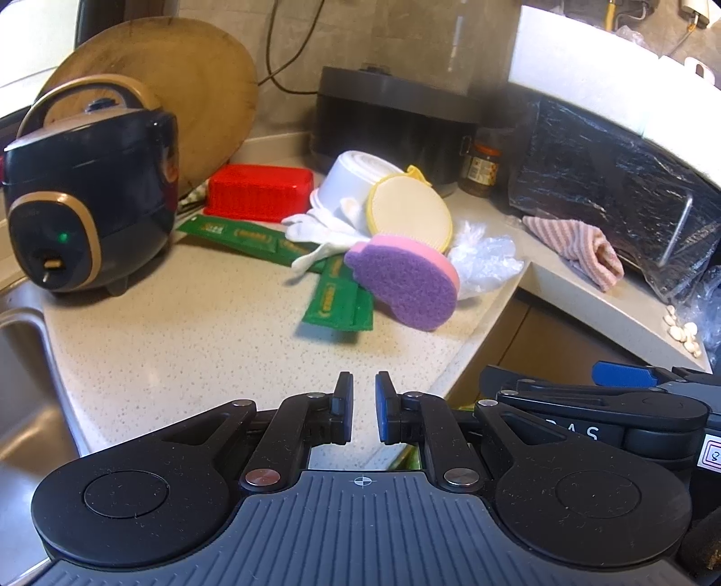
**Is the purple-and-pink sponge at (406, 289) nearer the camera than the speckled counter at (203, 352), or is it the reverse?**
The speckled counter.

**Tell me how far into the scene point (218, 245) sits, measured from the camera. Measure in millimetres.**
395 millimetres.

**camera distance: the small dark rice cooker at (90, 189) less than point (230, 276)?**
Yep.

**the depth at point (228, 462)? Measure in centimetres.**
7.0 centimetres.

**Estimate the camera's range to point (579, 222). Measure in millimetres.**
493 millimetres.

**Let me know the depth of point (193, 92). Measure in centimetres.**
40.3 centimetres.

